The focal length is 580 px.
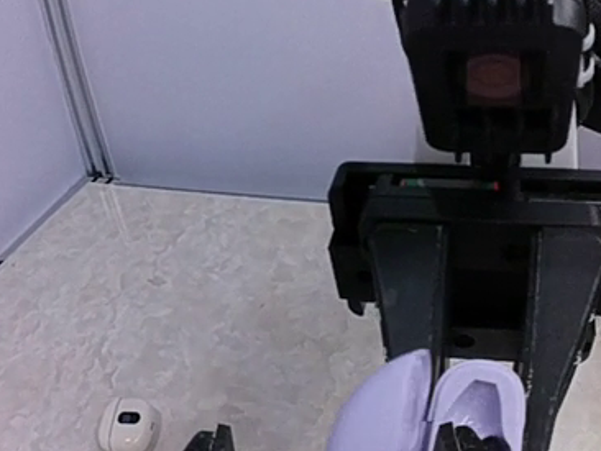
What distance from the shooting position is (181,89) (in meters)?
0.782

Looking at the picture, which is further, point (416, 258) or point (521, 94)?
point (416, 258)

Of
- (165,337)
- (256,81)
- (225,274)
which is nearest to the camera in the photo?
(165,337)

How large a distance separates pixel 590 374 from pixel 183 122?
0.622 metres

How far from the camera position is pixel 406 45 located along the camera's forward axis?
0.104m

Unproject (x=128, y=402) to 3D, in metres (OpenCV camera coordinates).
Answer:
(-0.144, 0.150, 0.460)

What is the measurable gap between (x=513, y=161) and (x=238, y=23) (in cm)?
60.4

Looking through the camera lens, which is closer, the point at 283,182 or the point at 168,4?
the point at 168,4

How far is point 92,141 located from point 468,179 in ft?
2.680

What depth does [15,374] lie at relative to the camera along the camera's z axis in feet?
1.717

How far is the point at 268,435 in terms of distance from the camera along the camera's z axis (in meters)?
0.445

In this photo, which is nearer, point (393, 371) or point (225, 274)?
point (393, 371)

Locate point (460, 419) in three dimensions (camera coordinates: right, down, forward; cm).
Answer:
(3.3, 4.2, 11.6)

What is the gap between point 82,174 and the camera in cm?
88.5

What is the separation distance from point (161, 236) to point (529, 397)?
61.4 cm

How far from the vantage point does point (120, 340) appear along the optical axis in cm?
55.5

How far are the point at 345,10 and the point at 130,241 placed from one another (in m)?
0.381

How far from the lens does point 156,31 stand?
0.741 m

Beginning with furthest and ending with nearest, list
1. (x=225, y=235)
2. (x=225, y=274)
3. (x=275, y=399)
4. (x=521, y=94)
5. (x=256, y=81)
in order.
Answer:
1. (x=256, y=81)
2. (x=225, y=235)
3. (x=225, y=274)
4. (x=275, y=399)
5. (x=521, y=94)

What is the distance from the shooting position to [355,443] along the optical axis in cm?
11.5

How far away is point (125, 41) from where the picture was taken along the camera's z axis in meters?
0.767

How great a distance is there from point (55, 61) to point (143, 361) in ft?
1.648

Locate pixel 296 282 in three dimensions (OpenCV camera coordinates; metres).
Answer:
(-0.004, 0.059, 0.596)
